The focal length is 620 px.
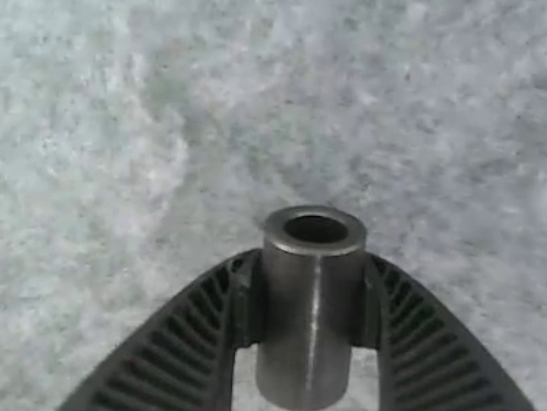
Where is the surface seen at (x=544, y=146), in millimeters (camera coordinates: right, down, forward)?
(57, -12, 127)

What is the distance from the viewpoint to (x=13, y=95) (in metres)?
0.14

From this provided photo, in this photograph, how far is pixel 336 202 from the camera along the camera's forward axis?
135 millimetres

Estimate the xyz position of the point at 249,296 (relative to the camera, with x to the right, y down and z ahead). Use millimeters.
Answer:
(-4, 17, 116)

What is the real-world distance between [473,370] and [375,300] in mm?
25

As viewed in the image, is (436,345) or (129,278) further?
(129,278)

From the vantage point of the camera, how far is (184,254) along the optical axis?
0.467ft

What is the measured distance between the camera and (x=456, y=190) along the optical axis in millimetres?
131

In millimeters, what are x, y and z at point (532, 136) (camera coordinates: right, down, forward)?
(55, -14, 127)

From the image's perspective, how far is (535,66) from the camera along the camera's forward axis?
0.12 metres

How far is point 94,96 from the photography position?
0.14m

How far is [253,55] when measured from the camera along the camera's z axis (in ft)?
0.43

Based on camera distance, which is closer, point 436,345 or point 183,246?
point 436,345

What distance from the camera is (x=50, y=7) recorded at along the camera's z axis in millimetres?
136

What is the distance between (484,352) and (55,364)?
0.10 m

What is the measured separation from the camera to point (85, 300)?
14.8 centimetres

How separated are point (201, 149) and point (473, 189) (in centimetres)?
6.0

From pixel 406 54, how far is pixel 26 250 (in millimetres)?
95

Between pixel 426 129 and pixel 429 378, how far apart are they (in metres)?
0.06
